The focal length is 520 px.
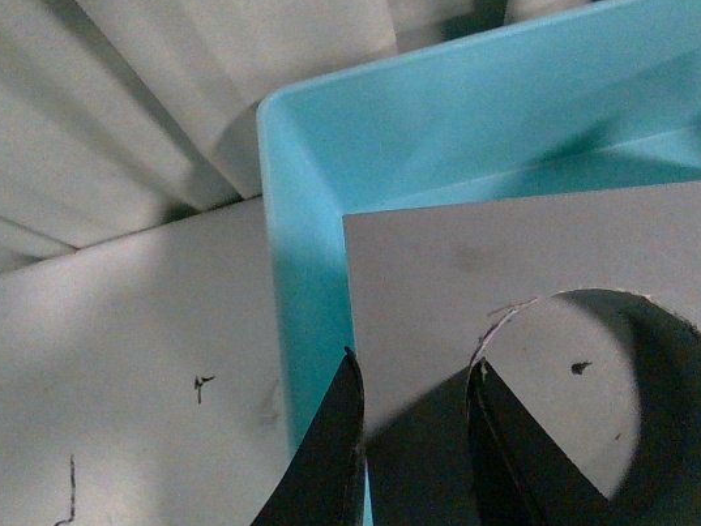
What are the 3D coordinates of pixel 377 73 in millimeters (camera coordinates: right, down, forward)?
(12, -82, 223)

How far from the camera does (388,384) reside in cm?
9.6

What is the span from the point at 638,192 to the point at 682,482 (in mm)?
58

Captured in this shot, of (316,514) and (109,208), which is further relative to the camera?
(109,208)

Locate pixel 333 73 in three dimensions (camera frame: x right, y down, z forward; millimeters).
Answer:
(-7, -82, 225)

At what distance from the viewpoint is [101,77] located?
215 millimetres

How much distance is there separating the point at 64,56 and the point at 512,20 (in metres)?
0.19

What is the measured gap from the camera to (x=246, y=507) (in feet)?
0.86

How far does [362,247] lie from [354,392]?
0.03m

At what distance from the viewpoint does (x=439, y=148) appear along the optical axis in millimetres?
274

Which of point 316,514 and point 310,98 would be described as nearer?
point 316,514

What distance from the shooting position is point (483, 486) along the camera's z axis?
0.08 metres

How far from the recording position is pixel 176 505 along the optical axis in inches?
10.60

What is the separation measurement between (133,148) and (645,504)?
0.25 metres

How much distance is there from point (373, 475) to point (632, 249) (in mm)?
66

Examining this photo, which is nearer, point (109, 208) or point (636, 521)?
point (636, 521)

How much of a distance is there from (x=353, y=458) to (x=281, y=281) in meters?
0.12

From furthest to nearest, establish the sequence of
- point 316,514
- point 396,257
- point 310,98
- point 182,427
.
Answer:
point 182,427, point 310,98, point 396,257, point 316,514

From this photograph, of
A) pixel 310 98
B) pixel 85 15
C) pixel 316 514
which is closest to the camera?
pixel 316 514

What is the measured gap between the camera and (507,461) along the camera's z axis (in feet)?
0.25

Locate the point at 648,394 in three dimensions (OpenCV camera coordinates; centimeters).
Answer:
(6.1, 2.7, 10.6)

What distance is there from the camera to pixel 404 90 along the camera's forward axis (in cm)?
23.5

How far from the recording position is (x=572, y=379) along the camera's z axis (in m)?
0.11
